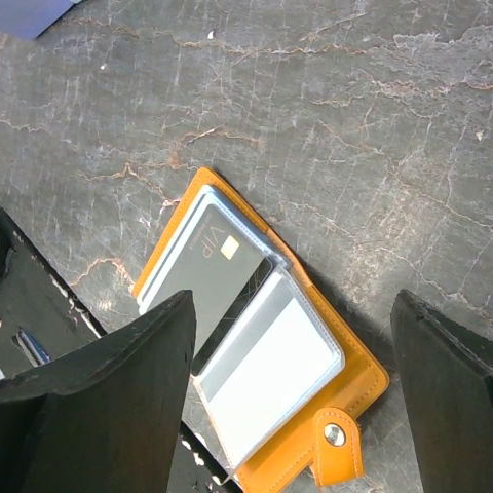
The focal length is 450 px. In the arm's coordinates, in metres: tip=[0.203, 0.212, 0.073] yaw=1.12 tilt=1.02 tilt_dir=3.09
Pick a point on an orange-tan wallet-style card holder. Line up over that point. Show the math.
Orange-tan wallet-style card holder: pixel (298, 449)
Where the gripper would land: (372, 286)
Offset right in the picture: about -0.029 m
Offset up in the picture: about -0.075 m
Picture right, in the arm's axes = (cos(yaw), sin(yaw)) = (cos(1.12), sin(1.12)) = (0.436, 0.900)
Picture up, in the arm's axes = (-sin(yaw), cos(yaw)) = (-0.900, 0.436)
Move = offset right * picture right + offset up * picture up = -0.029 * (0.436, 0.900) + (-0.075) * (-0.900, 0.436) = (0.055, -0.059) m
Goal = tip + move = (0.203, 0.212) + (0.055, -0.059) = (0.258, 0.153) m
Distance to move = sqrt(0.055^2 + (-0.059)^2) = 0.081 m
Lined up to begin with (within 0.02 m)? 0.081 >= 0.02, so no
